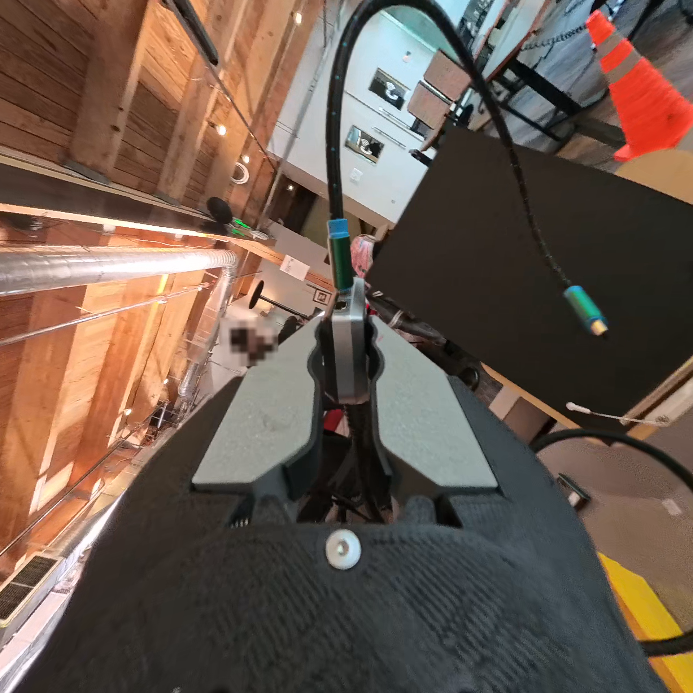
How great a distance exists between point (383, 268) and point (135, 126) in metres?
3.656

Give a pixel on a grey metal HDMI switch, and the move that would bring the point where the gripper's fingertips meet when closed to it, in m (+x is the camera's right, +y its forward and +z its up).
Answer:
(348, 352), offset (0.001, -0.033, -0.017)

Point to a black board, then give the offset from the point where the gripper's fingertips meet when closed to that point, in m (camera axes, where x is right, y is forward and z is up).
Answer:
(544, 262), offset (0.282, 0.261, 0.105)

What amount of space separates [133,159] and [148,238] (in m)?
0.774

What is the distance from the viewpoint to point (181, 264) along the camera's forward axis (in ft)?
10.225

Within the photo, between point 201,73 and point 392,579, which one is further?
point 201,73

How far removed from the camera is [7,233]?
208.1 cm

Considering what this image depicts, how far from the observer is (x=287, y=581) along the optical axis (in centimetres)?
4.6

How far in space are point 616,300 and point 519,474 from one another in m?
0.452

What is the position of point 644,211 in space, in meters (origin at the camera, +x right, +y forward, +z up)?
(0.367, 0.358, 0.166)

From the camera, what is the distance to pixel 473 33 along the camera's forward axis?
4229 mm

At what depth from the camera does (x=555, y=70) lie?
3.019m

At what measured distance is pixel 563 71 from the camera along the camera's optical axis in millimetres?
2845

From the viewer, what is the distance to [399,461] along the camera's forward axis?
6.8 cm

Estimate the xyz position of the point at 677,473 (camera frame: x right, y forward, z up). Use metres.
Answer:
(0.434, 0.381, -0.166)

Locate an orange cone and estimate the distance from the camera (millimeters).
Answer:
(637, 86), 1333 millimeters

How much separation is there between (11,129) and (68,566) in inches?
185.40

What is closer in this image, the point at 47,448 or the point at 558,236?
the point at 558,236

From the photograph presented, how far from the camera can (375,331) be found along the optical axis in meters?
0.119

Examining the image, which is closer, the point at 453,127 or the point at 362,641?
the point at 362,641
